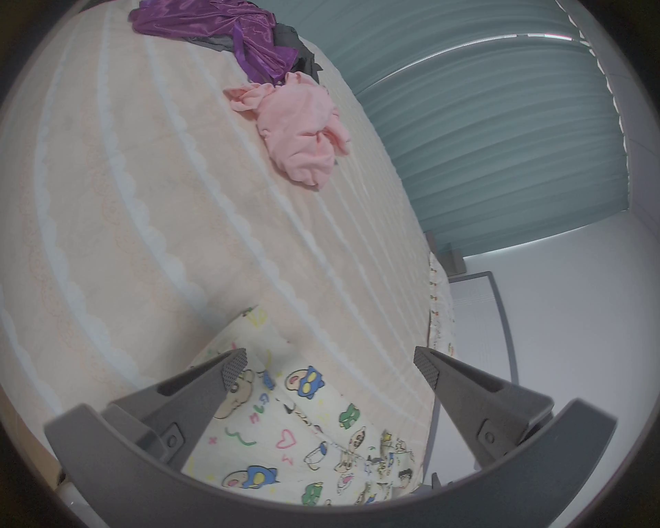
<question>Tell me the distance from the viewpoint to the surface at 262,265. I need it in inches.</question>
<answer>Approx. 7.2 inches.</answer>
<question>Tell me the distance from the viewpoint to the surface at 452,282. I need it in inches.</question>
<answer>Approx. 50.8 inches.</answer>
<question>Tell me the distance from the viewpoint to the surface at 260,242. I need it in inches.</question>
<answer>Approx. 7.4 inches.</answer>
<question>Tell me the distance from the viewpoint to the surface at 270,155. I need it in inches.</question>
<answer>Approx. 8.6 inches.</answer>
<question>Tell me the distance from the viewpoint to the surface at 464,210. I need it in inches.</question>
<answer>Approx. 48.9 inches.</answer>
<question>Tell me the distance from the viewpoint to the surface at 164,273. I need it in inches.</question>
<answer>Approx. 4.3 inches.</answer>
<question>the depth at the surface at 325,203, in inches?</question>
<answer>Approx. 11.8 inches.</answer>
